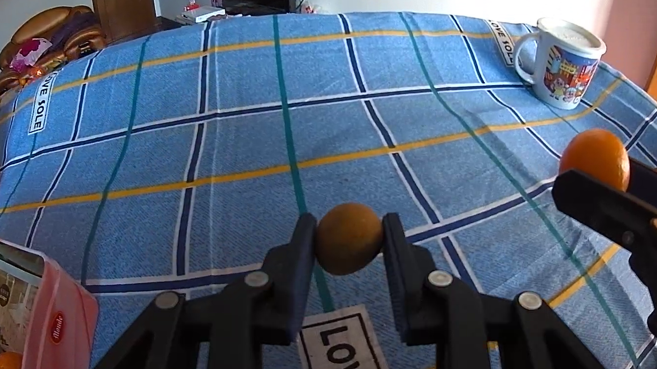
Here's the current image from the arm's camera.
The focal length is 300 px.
Q1. After mirroring the image left-to-right, which would appear higher, the small brown round fruit seen at (349, 238) or the mandarin seen at (595, 158)?
A1. the mandarin

Q2. To make 'the small brown round fruit seen at (349, 238) is ___ the camera than the cartoon-printed white mug' true, which would you put in the blank, closer to or farther from?
A2. closer to

Q3. Suppose two grippers wait at opposite side edges of the image. Which one, right or left, has the shorter reach to the cartoon-printed white mug?
A3. right

Q4. If the two objects were actually the same size, which would look bigger in the image, the mandarin seen at (595, 158) or the cartoon-printed white mug?
A4. the mandarin

Q5. If a robot planned a grasp for the cartoon-printed white mug assuming it was the size of the small brown round fruit seen at (349, 238), would it underestimate or overestimate the object's width?
A5. underestimate

Q6. Which of the cartoon-printed white mug or the small brown round fruit seen at (349, 238) would be the wrong answer to 'which is smaller in real life?'
A6. the cartoon-printed white mug

